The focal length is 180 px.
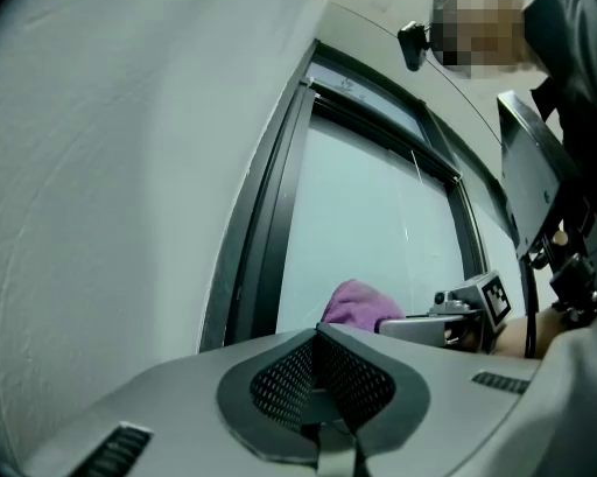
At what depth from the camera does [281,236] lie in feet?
0.974

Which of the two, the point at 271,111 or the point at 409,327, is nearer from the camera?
the point at 409,327

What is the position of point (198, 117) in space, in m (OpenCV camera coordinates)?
(-0.235, -0.281, 0.339)

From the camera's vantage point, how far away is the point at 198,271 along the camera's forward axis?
0.808 ft

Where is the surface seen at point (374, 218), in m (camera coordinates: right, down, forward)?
(0.225, -0.060, 0.489)

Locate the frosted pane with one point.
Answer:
(365,237)

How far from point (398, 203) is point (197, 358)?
64.6cm

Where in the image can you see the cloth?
[358, 302]

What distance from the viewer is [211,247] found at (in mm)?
263

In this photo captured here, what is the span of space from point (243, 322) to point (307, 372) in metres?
0.178

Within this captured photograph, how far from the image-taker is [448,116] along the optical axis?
1030 mm

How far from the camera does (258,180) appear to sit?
0.306m

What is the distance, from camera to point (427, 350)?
0.061 m

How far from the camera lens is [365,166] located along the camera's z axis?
560 millimetres

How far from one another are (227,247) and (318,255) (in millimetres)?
210

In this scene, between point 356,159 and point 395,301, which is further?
point 356,159

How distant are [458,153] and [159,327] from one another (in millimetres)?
2042

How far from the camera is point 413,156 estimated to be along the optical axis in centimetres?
62.3
